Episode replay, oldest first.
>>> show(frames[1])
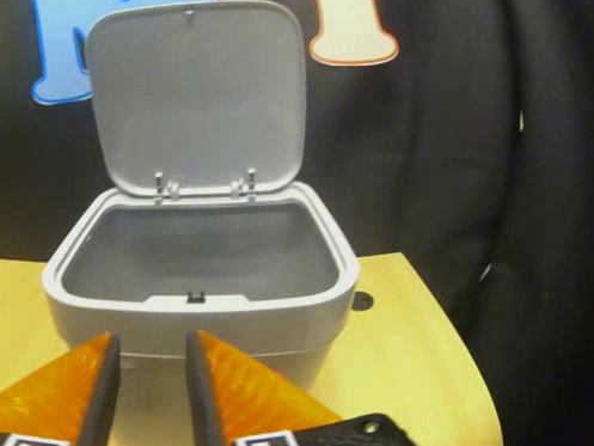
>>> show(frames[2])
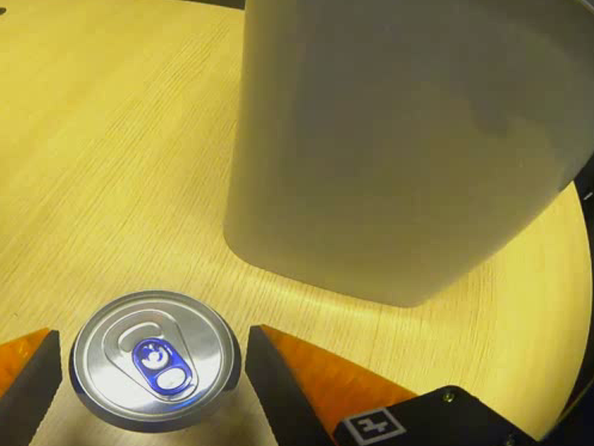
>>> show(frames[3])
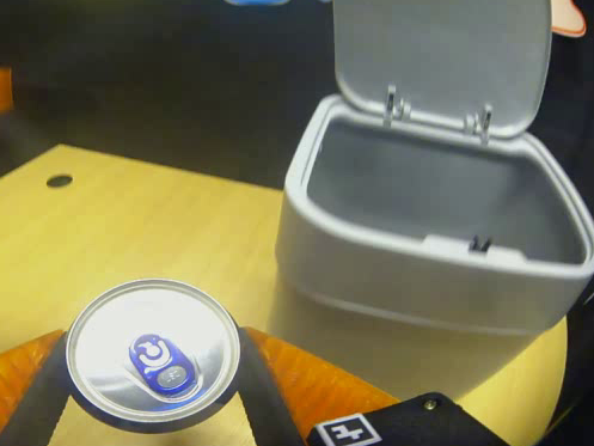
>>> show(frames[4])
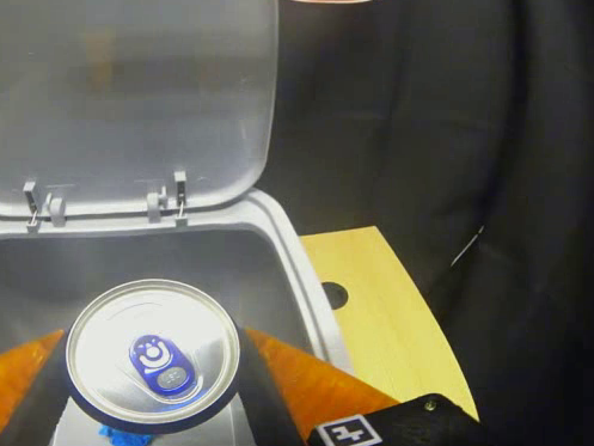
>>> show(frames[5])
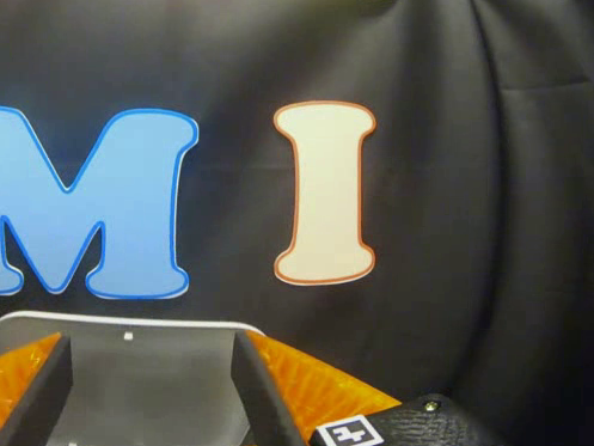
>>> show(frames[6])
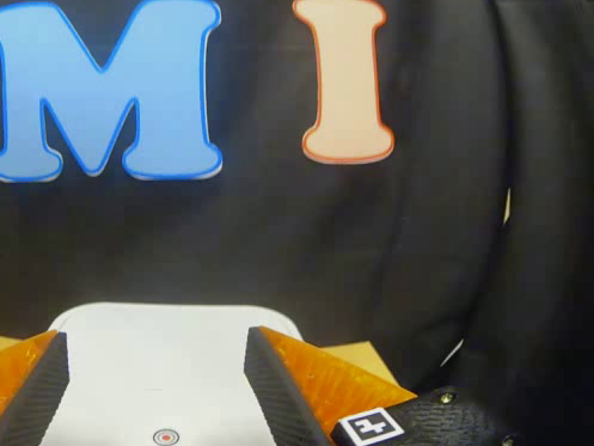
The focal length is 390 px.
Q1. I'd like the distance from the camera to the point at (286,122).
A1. approx. 543 mm

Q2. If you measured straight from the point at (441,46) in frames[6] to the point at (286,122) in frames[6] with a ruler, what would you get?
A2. approx. 349 mm

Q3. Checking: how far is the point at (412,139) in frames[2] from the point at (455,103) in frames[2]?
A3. approx. 26 mm

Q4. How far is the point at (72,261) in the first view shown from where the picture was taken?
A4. approx. 225 mm

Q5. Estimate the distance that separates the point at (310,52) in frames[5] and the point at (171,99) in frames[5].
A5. approx. 232 mm

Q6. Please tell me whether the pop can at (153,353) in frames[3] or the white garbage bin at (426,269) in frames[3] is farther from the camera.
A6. the white garbage bin

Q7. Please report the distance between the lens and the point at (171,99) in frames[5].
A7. approx. 460 mm

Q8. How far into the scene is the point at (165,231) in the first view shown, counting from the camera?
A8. approx. 362 mm

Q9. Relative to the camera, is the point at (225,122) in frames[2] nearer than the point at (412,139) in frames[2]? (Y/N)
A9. N

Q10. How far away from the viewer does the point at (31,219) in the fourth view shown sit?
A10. approx. 186 mm

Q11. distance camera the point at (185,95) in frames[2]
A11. approx. 345 mm

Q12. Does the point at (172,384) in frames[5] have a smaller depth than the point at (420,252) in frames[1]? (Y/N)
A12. Y

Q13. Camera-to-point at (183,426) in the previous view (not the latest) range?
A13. approx. 246 mm

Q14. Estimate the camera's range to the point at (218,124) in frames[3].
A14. approx. 620 mm

